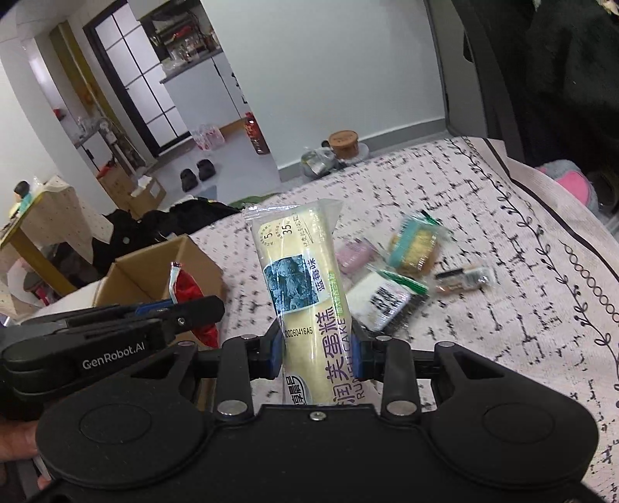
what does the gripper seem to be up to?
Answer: picking up and moving packaged snacks
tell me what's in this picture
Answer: a black gripper holds a long pale yellow wrapped snack above a patterned cloth with other small packages and an open cardboard box, with a room and doorway behind.
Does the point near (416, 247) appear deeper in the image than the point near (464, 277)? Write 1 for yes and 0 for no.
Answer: 1
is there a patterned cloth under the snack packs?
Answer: yes, they're lying on a light cloth with dark markings.
